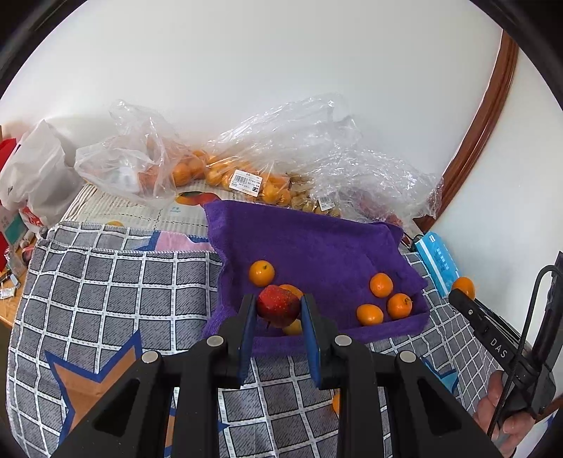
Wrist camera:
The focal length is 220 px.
Putting the small glossy tangerines located at (381,284) and the dimpled red fruit located at (277,305) in a lunchbox without changing their sideways order in the image, on which side does the small glossy tangerines located at (381,284) end up: left or right? Answer in JSON. -> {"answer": "right"}
If an editor dragged the two together until they overlapped, respecting occlusion by depth, which of the small glossy tangerines located at (381,284) or the dimpled red fruit located at (277,305) would get covered? Answer in JSON. -> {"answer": "the small glossy tangerines"}
Which object has less sideways clearance from the picture's left border, the small glossy tangerines located at (381,284) or the dimpled red fruit located at (277,305)? Answer in JSON. -> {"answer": "the dimpled red fruit"}
